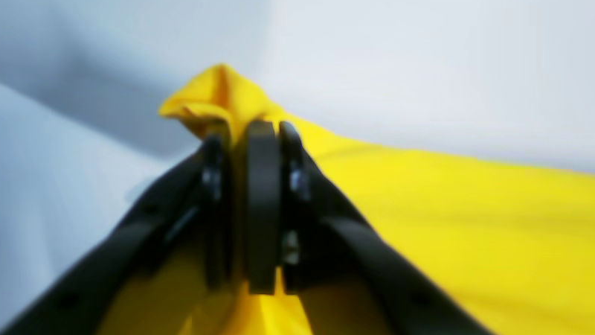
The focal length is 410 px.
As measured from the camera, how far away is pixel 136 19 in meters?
0.215

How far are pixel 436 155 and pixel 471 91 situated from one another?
42mm

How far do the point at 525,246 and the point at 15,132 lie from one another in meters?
0.257

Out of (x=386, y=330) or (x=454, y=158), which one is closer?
(x=386, y=330)

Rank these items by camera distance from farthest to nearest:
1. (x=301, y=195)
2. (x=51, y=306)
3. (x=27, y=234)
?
(x=27, y=234), (x=301, y=195), (x=51, y=306)

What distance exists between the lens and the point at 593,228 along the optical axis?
0.200 meters

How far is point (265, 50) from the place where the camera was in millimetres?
216

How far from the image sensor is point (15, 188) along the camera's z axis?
190 mm

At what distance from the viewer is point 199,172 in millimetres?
94

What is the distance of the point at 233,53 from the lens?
21.4cm

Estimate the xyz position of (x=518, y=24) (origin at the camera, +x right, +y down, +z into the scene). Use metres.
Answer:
(0.116, -0.076, 0.227)

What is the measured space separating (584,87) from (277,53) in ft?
0.513

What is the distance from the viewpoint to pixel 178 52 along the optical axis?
0.213m

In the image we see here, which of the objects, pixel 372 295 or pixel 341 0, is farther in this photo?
pixel 341 0

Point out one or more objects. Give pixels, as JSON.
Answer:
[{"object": "T-shirt", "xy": [216, 99]}]

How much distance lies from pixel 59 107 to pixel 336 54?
0.151 metres

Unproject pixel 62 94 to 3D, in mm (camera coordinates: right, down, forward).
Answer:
(-126, -40, 203)

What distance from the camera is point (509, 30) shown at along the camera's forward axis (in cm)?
22.6
